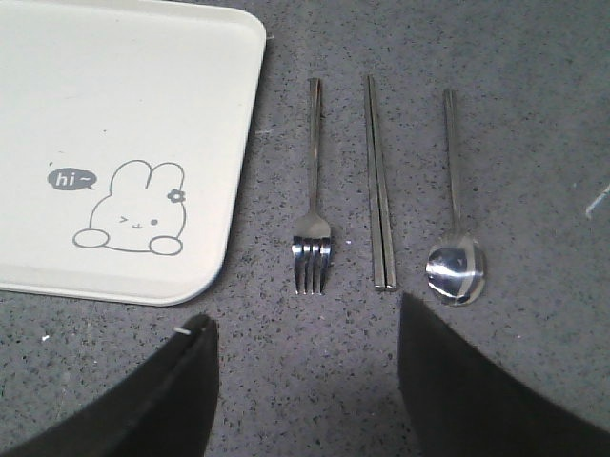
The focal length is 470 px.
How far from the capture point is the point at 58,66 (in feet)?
1.217

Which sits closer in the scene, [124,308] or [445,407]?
[445,407]

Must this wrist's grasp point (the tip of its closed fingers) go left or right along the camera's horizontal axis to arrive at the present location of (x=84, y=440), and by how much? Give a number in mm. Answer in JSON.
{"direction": "left", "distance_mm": 33}

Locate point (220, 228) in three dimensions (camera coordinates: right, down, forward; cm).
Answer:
(-5.3, 0.7, 30.3)

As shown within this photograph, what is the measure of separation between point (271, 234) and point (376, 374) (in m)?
0.107

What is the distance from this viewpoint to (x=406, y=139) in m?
0.353

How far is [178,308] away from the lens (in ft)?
0.914

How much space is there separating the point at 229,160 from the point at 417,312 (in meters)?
0.244

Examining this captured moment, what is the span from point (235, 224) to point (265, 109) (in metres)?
0.104

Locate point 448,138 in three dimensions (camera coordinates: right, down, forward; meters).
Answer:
(0.110, -0.059, 0.353)

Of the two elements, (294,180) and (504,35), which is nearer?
(294,180)

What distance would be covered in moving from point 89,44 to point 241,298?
256 millimetres

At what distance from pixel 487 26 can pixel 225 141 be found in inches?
10.47

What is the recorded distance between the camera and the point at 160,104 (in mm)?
357

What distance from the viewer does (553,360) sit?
273mm

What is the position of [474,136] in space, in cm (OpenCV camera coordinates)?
(13.0, -6.1, 35.8)

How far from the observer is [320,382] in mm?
261

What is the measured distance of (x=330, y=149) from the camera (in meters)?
0.345

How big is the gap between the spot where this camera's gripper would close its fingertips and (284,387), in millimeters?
155

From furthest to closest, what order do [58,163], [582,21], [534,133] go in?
[582,21] → [534,133] → [58,163]

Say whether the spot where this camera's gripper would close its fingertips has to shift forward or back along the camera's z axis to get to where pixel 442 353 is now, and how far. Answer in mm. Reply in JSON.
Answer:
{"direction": "back", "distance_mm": 27}

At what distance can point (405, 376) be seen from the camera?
0.111m

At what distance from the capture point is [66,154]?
1.077 ft

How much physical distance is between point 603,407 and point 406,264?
13.1 centimetres

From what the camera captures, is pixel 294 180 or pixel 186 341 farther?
pixel 294 180

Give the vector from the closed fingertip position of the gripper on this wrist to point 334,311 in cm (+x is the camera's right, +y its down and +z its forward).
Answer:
(1.6, 2.5, 16.5)

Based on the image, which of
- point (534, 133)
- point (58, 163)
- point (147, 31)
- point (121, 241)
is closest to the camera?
point (121, 241)
